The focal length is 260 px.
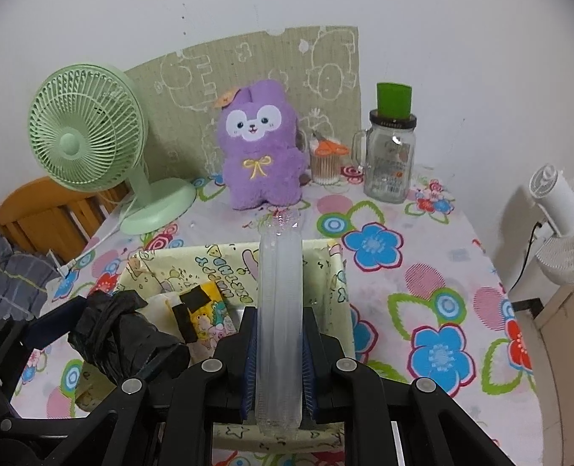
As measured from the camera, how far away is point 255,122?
38.2 cm

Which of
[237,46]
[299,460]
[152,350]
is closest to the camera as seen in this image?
[152,350]

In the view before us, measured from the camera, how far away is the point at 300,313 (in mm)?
113

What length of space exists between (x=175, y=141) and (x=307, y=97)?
28.5 cm

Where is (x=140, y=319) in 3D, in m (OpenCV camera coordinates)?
(-0.077, 0.045, 0.117)

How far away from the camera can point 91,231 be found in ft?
2.07

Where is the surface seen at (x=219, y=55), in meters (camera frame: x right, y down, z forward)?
(-0.118, -0.324, 0.380)

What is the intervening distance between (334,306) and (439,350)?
145 millimetres

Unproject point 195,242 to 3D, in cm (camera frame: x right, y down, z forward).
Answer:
(-14.0, 1.4, 38.2)

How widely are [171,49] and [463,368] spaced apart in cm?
64.3

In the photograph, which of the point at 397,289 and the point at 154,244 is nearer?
the point at 397,289

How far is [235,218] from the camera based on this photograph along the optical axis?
1.364 ft

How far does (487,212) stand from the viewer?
0.54m

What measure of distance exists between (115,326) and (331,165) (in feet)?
1.32

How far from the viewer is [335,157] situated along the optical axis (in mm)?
426

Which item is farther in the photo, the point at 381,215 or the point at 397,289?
the point at 381,215

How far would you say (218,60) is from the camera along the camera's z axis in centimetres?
38.7

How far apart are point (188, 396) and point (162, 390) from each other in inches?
0.56

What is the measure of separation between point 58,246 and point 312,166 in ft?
3.06

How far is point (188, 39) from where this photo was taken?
1.163 feet

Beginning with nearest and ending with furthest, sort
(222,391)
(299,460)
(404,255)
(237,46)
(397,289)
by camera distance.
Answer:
(222,391) < (299,460) < (397,289) < (404,255) < (237,46)

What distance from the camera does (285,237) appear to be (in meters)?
0.14

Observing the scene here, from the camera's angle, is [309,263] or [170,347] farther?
[309,263]
